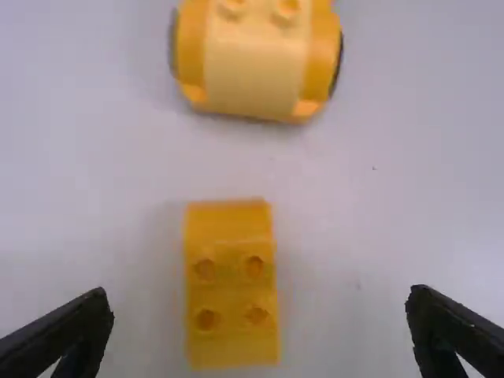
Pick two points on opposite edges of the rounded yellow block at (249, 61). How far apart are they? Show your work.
Real size ≈ 5.9 cm
Edges: (172, 61), (339, 61)
Apparent size = 339 - 172 = 167 px
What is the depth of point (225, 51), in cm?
9.6
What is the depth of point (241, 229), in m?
0.104
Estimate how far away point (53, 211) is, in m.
0.122
